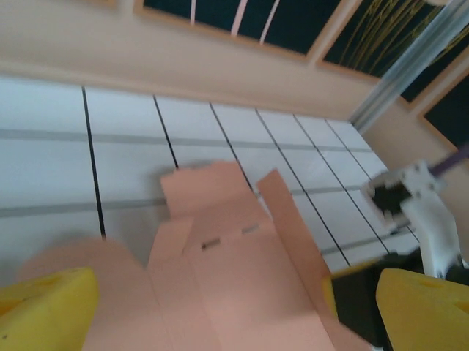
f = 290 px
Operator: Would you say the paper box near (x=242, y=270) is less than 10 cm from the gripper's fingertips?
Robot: nope
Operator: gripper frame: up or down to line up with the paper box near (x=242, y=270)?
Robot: down
